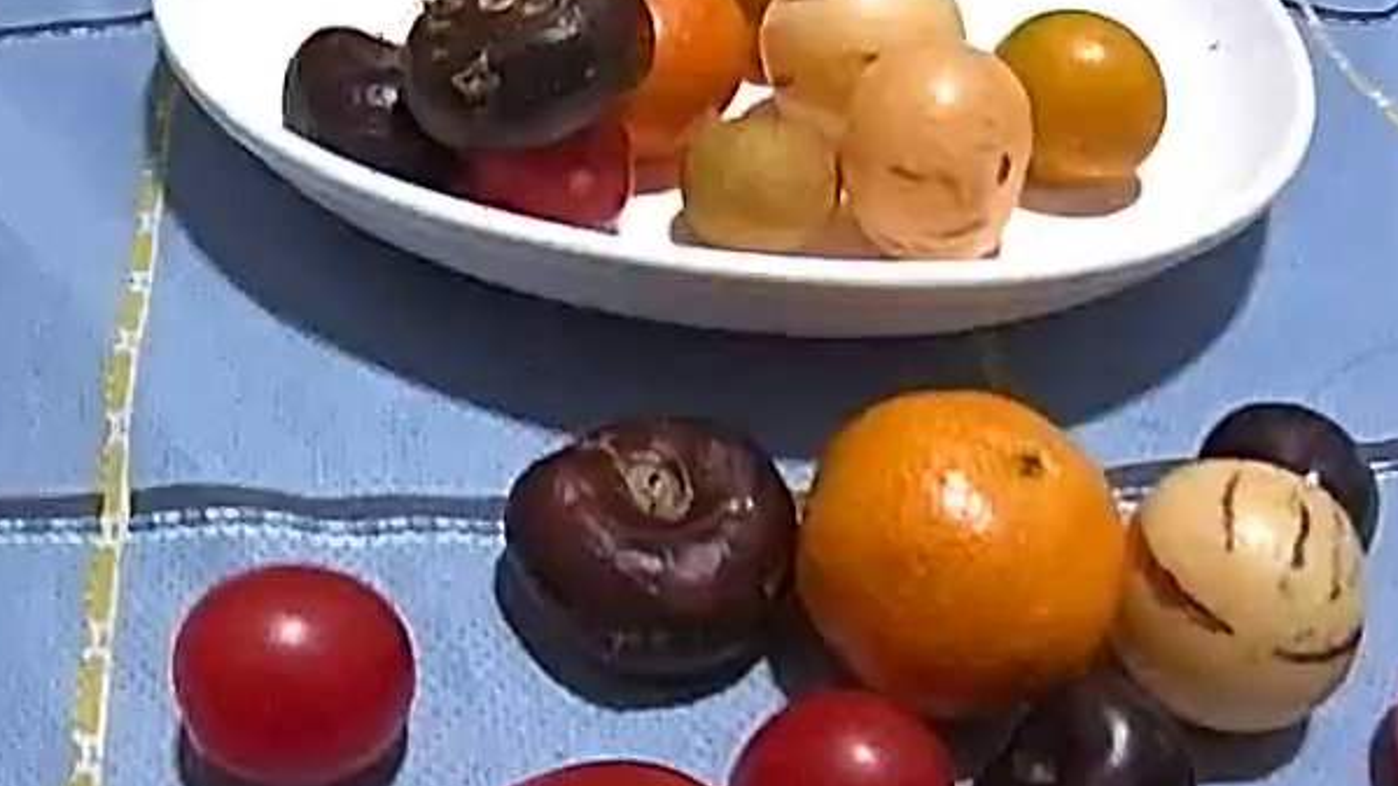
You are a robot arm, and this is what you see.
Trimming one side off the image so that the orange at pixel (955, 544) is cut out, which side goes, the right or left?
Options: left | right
right
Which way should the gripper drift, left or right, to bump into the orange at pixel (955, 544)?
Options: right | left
right
